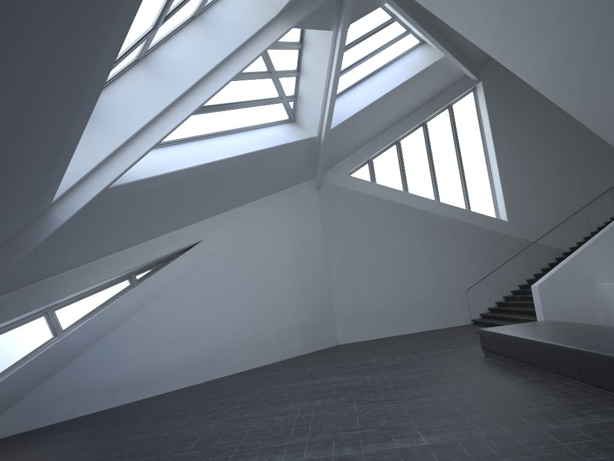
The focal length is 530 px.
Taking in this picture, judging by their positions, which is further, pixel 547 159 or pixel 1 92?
pixel 547 159

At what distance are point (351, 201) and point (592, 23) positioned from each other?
10.7 m

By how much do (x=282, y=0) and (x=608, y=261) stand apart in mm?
10819

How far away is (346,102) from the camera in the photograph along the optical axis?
18551 mm

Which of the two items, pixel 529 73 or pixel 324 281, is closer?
pixel 529 73

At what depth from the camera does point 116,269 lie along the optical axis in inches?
475

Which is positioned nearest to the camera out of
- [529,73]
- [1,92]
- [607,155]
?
[1,92]

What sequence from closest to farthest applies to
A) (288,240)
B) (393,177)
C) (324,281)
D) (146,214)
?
(146,214)
(288,240)
(324,281)
(393,177)

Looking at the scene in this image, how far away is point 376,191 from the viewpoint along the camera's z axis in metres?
20.0

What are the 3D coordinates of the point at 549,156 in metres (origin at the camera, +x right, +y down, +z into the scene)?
(10.02, -3.06, 21.97)

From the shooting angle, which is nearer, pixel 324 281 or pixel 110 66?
pixel 110 66

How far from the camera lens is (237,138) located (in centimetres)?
1511

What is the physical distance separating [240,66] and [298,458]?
8535 mm

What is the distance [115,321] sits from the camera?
11539 millimetres

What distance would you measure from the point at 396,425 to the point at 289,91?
12.4m

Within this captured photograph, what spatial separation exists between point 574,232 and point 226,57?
16.7m

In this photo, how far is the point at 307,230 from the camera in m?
18.4

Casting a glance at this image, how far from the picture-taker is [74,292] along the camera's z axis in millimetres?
11136

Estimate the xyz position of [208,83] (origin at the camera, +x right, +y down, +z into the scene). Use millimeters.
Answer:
(-2075, -3115, 11253)

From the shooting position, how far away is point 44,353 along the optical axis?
1021 centimetres

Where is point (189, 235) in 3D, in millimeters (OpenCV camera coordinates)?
(-3098, 119, 14053)

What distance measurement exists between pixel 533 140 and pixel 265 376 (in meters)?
15.6

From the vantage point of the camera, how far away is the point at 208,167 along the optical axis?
13.4m
